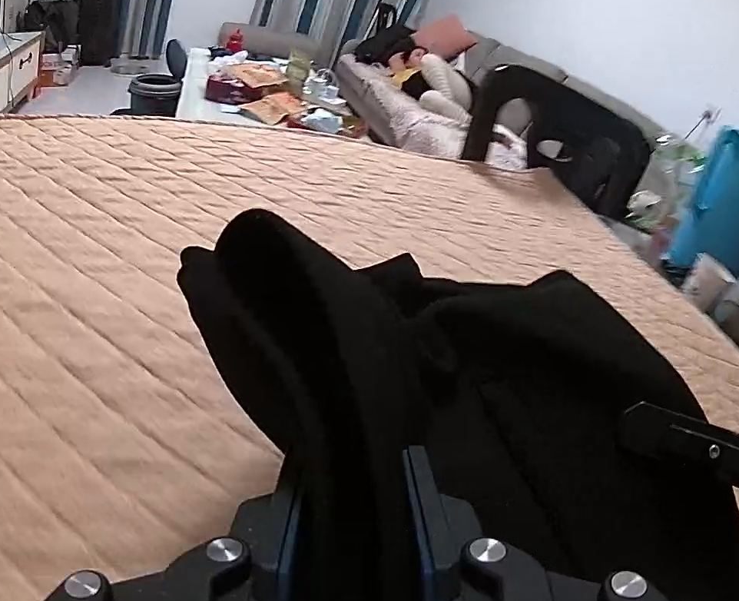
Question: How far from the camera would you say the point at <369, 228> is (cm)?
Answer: Approximately 40.6 cm

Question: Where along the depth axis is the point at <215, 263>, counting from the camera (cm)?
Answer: Approximately 12.6 cm

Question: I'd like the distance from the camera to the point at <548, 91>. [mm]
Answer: Approximately 666 mm

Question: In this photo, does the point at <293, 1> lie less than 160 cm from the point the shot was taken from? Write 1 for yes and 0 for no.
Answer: 0

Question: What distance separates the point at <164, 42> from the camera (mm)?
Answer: Approximately 3244 mm

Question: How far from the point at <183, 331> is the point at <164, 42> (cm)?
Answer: Approximately 402.8 cm

